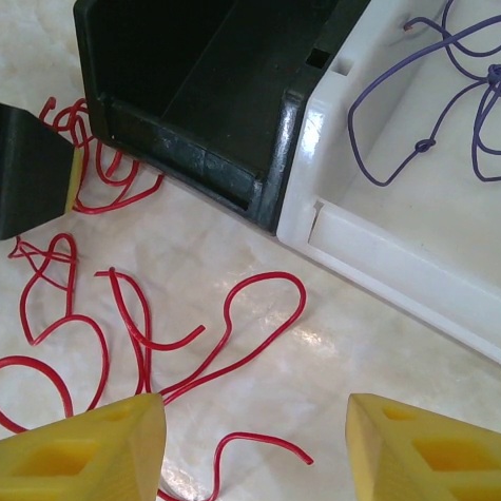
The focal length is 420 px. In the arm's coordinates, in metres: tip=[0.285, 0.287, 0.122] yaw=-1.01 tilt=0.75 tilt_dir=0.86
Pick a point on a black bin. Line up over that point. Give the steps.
Black bin: at (201, 85)
Where the gripper would land: (317, 390)
Offset right in the image ≈ -0.059 m
Offset up in the image ≈ 0.174 m
Image right, in the arm's axes = (cos(yaw), sin(yaw)) = (cos(-1.01), sin(-1.01)) = (0.532, -0.847)
Image up, in the arm's axes = (-sin(yaw), cos(yaw)) = (0.847, 0.532)
Move = offset right · image right + offset up · image up = -0.059 · (0.532, -0.847) + 0.174 · (0.847, 0.532) = (0.116, 0.143) m
New position = tip + move = (0.285, 0.287) + (0.116, 0.143) = (0.401, 0.430) m
Length of the move = √(0.116² + 0.143²) = 0.184 m
Already lined up (within 0.02 m)? 0.184 ≥ 0.02, so no
